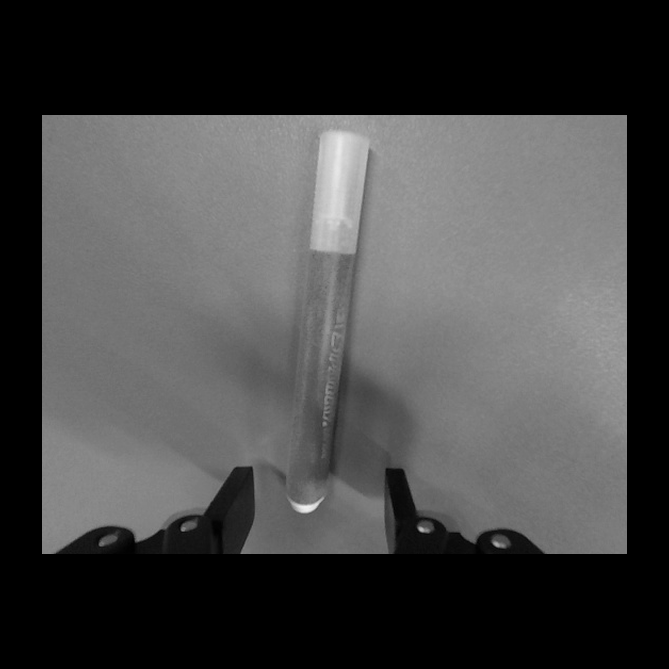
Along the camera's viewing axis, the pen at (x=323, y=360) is 13.6 centimeters out.
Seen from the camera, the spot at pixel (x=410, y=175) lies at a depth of 13.3 centimeters.
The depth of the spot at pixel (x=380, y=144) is 13.1 centimeters.
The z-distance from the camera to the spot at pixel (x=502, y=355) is 14.3 centimeters.
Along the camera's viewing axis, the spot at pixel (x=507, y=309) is 13.9 centimeters out.
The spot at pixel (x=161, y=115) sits 13.7 centimeters from the camera.
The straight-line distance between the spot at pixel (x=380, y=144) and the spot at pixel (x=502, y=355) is 8.2 centimeters.
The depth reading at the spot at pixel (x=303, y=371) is 13.9 centimeters.
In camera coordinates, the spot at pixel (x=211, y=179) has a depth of 14.1 centimeters.
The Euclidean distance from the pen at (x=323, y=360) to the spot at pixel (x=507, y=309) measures 6.5 centimeters.
